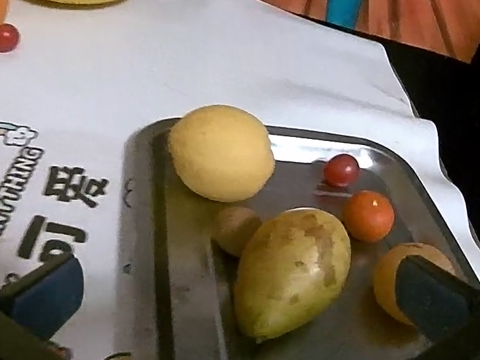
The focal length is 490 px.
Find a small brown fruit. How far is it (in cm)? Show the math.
Position in the image: (237, 229)
Edges: (220, 247), (246, 208)
Size in pixels = sqrt((246 - 220)^2 + (247 - 208)^2) = 47 px
Actual size: about 2.6 cm
Depth = focal length * actual size / size in pixels = 490 * 2.6 / 47 = 27.1 cm
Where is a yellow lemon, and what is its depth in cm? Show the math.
Position in the image: (222, 153)
Edges: (173, 167), (270, 141)
Size in pixels = sqrt((270 - 173)^2 + (167 - 141)^2) = 100 px
Actual size: about 5.9 cm
Depth = focal length * actual size / size in pixels = 490 * 5.9 / 100 = 28.9 cm
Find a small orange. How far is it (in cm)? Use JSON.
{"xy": [369, 216], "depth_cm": 29.4}
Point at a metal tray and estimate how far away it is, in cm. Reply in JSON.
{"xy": [169, 277], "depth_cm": 24.5}
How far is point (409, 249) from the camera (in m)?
0.26
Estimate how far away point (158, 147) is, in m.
0.32
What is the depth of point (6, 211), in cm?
25.0
